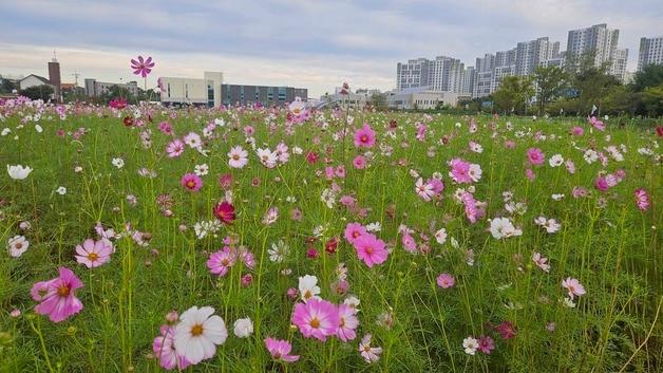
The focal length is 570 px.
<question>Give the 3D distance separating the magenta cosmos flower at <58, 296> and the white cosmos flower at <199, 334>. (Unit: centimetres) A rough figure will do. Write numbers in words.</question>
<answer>Eighteen centimetres</answer>
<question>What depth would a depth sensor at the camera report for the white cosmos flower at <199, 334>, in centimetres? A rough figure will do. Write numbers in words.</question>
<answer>Seventy-one centimetres</answer>
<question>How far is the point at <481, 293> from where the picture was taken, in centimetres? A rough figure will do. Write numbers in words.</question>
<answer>Seventy-seven centimetres</answer>
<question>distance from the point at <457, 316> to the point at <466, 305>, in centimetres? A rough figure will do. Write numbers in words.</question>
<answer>Two centimetres</answer>
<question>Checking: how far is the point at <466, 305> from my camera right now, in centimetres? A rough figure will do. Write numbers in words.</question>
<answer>Seventy-six centimetres</answer>
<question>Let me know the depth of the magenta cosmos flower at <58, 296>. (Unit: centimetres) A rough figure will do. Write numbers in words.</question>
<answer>Seventy-one centimetres</answer>
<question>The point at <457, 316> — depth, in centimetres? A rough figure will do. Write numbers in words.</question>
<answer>Seventy-seven centimetres</answer>
